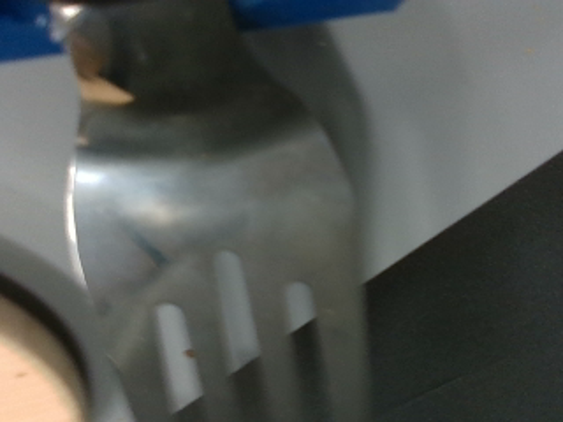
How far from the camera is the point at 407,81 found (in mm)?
100

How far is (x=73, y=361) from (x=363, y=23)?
9.1 cm

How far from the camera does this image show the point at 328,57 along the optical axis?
0.094 meters

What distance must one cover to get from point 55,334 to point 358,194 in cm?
7.0

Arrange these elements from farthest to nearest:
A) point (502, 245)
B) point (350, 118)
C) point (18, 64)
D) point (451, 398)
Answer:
point (502, 245) → point (451, 398) → point (350, 118) → point (18, 64)

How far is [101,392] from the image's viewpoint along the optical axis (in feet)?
0.438

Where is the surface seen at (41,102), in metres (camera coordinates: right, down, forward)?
(-0.041, -0.017, 0.089)

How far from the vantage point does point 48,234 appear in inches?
4.12

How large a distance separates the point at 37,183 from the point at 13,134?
0.010 m

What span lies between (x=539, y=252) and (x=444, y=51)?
0.215 meters

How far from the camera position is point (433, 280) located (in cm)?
30.5

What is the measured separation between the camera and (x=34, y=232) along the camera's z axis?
10.4 centimetres

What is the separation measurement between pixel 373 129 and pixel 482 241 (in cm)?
22.2

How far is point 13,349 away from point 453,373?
218 mm

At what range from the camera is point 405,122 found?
106 mm

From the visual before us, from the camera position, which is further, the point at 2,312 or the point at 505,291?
the point at 505,291

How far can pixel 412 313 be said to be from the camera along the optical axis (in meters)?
0.298

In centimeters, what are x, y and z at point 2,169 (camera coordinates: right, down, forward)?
(-5.0, -0.7, 9.5)

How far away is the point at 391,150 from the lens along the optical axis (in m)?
0.109

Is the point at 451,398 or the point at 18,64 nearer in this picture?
the point at 18,64

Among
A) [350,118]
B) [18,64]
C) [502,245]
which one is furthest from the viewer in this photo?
[502,245]

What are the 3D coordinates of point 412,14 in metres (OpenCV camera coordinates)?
(0.021, -0.033, 0.093)

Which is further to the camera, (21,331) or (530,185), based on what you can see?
(530,185)
